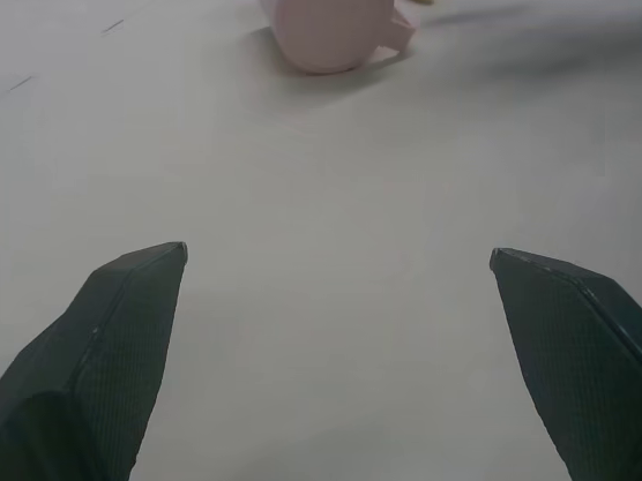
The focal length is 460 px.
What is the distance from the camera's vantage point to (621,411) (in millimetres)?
63

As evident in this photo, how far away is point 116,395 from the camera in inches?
2.60

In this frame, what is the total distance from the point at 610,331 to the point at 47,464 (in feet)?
0.256

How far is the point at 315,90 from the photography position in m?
0.280

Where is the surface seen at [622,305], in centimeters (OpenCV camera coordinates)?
(4.6, 1.0, 7.0)

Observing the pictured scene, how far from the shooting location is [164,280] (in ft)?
0.288

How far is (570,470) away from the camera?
7.4 cm

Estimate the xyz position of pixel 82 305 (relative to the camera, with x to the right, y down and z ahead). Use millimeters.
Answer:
(-35, 10, 66)

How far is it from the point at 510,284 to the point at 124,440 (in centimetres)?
7.8

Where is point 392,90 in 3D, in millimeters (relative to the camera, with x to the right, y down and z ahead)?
(43, -92, 278)

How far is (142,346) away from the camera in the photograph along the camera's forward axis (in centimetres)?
7.5

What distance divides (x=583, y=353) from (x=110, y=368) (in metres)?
0.071

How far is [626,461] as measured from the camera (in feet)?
0.206

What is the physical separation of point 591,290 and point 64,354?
0.078 m

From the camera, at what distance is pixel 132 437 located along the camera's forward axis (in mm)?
72

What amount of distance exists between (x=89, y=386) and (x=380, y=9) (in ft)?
0.849

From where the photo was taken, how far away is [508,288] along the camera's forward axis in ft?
0.318
